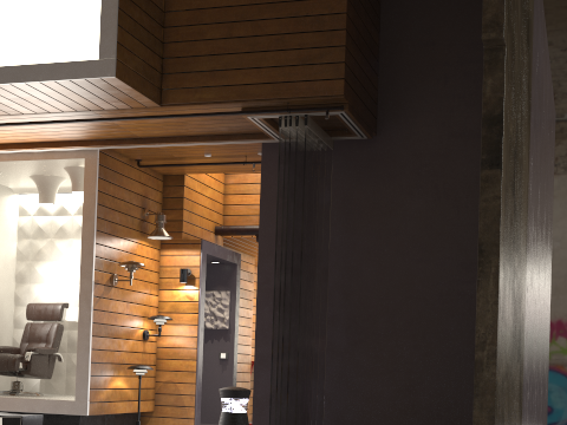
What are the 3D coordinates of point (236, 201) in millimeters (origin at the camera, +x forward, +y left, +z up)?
(13439, 597, 138)

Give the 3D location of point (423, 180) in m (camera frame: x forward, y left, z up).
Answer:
(9.79, -1.28, 0.29)

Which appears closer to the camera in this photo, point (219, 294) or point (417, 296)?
point (417, 296)

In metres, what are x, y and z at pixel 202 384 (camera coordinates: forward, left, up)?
(13.07, 1.02, -2.17)

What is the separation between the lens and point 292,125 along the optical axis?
8.99 meters

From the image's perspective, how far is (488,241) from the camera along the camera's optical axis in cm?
755

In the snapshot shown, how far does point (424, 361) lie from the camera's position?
9.52 meters

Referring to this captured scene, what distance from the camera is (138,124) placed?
9.74 meters

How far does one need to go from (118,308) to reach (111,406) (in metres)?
1.04

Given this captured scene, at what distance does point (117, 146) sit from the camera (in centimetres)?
1041

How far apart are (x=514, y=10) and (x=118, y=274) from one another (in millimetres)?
4848

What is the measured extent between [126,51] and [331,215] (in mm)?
2629

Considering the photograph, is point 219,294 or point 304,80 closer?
point 304,80

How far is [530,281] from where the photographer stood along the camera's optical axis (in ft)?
41.5

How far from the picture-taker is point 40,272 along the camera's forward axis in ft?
40.8

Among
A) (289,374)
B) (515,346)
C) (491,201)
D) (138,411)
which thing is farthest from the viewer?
(138,411)

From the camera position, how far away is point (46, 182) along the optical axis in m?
11.6

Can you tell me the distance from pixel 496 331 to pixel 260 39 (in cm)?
319

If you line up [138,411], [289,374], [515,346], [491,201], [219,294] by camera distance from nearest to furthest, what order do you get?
[491,201] → [289,374] → [515,346] → [138,411] → [219,294]

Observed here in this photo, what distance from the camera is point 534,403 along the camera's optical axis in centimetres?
1415

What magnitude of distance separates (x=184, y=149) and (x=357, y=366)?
289 cm

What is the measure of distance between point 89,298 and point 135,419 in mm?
2038
